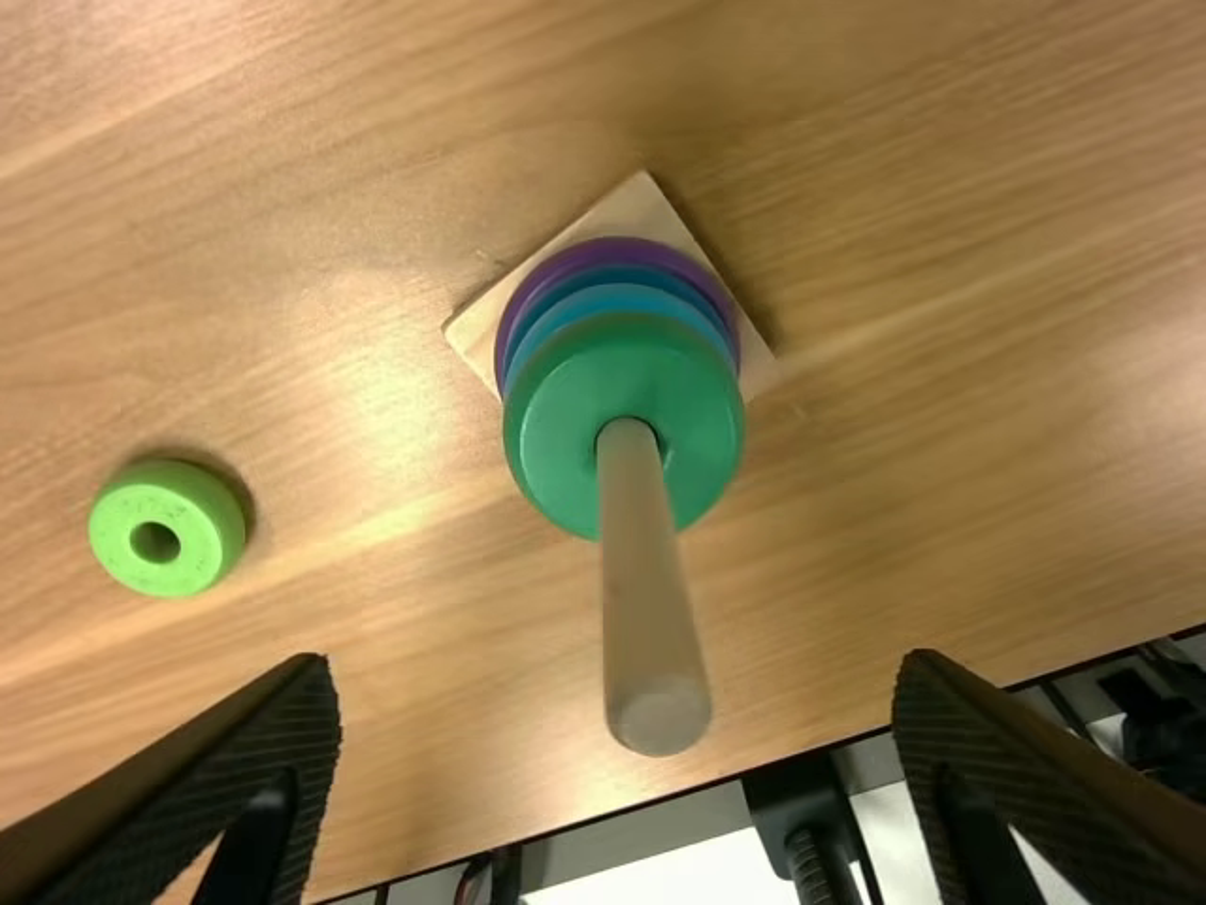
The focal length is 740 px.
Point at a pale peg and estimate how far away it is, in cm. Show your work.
Position in the image: (654, 604)
Opposite edges: (602, 589), (686, 586)
Span in pixels = sqrt((686 - 602)^2 + (589 - 586)^2) = 84 px
Real span ≈ 1.3 cm
Distance = focal length * real span / span in pixels = 740 * 1.3 / 84 = 11.5 cm
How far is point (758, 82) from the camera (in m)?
0.233
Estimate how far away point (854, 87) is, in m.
0.235
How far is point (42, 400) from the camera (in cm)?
26.4
